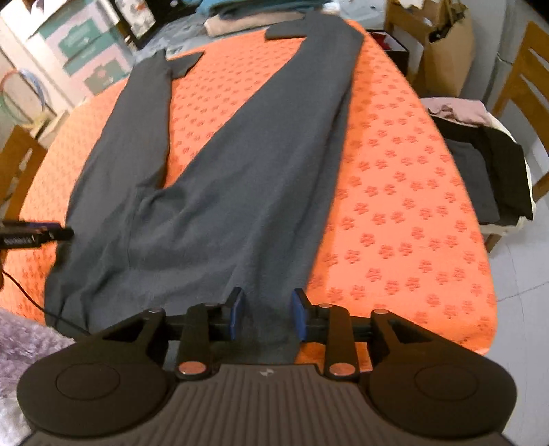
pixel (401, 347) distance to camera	60 mm
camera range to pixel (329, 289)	183 mm
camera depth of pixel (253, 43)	401 mm
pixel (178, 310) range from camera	190 mm
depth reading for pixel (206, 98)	336 mm
